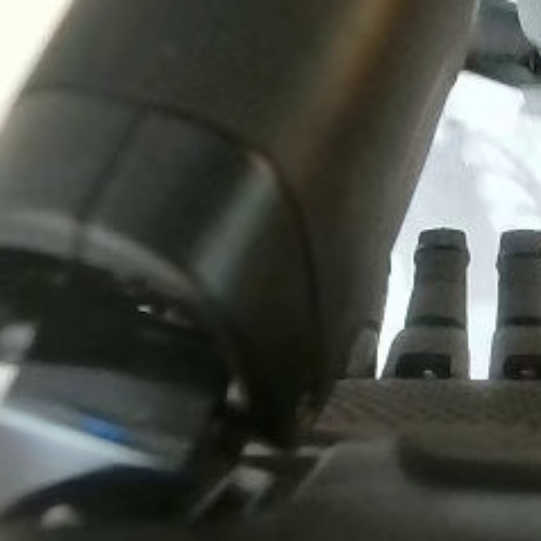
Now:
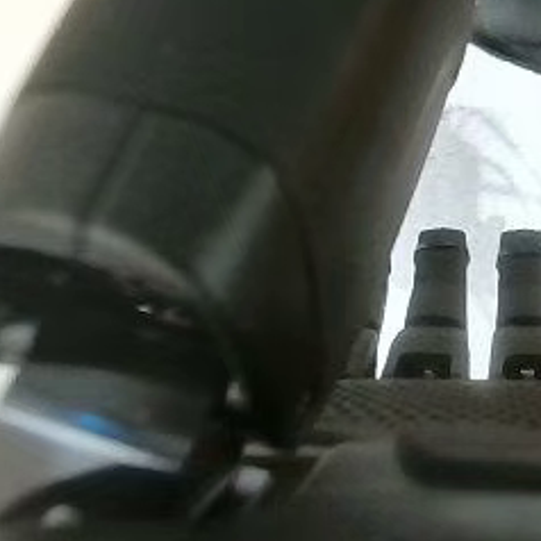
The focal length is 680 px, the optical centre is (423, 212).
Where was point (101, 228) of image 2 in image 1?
on the gripper
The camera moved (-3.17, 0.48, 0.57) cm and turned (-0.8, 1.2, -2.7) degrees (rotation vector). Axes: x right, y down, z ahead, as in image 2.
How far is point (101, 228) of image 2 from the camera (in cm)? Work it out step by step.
In image 1: it moves with the camera, so can't triangulate
Depth ≈ 4.7 cm
